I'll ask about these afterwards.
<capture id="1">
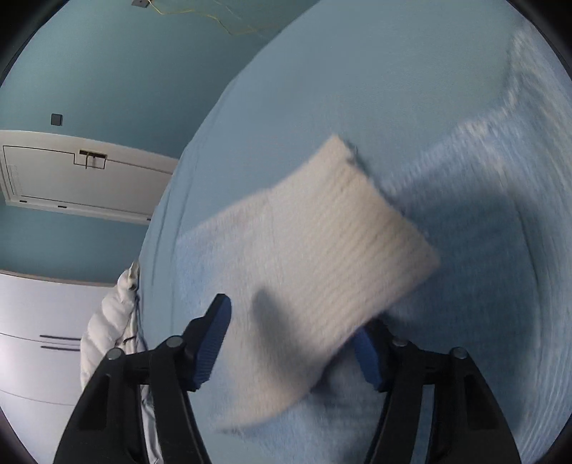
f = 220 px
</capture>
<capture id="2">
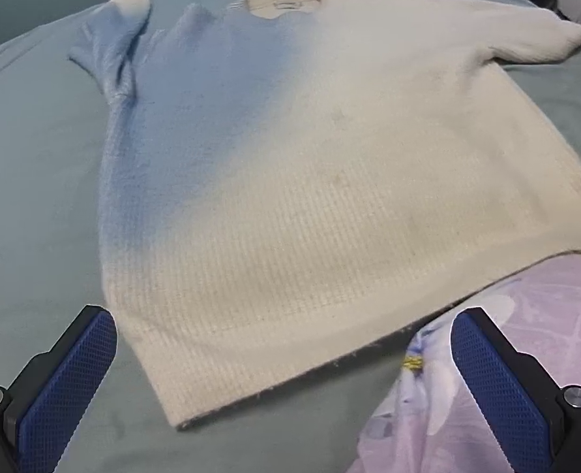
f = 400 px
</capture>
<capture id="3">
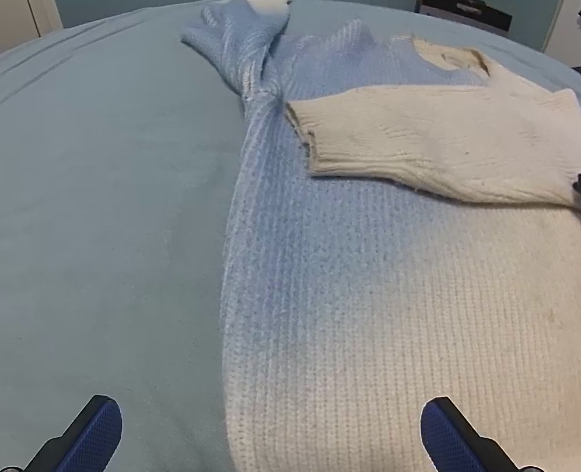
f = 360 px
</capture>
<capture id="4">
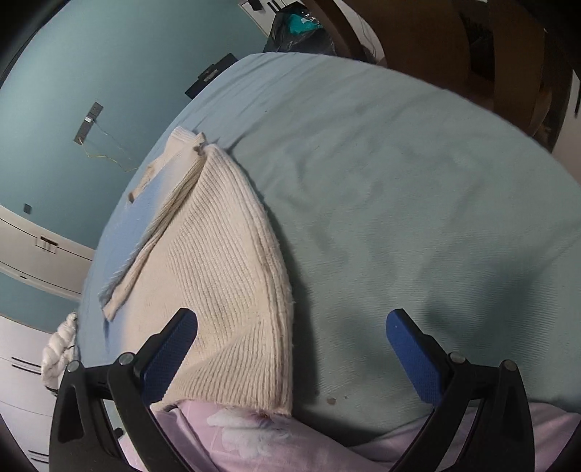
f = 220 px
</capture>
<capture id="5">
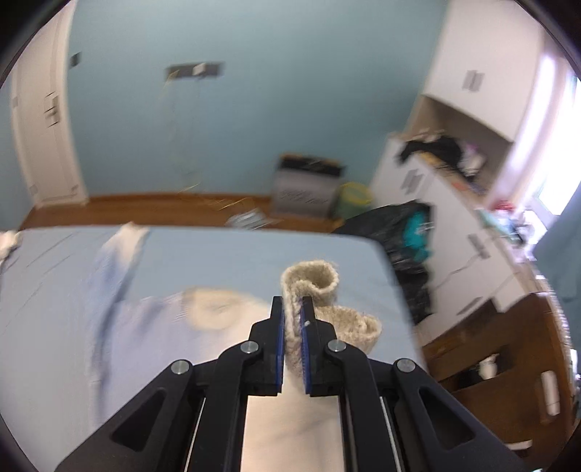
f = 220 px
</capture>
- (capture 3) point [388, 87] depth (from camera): 38 centimetres
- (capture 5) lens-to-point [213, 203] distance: 170 centimetres
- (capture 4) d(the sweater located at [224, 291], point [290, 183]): 13 centimetres
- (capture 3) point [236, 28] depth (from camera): 44 centimetres
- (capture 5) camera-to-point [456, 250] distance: 93 centimetres
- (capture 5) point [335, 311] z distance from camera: 14 centimetres
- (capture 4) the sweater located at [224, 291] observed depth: 21 centimetres
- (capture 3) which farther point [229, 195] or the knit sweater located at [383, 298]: point [229, 195]
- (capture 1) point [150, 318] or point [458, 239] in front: point [458, 239]
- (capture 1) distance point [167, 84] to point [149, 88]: 12 centimetres
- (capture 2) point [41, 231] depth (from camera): 42 centimetres
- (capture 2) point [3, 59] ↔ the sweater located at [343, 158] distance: 85 centimetres
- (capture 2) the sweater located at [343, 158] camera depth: 44 centimetres
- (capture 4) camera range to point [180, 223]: 27 centimetres
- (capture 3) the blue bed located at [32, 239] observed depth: 27 centimetres
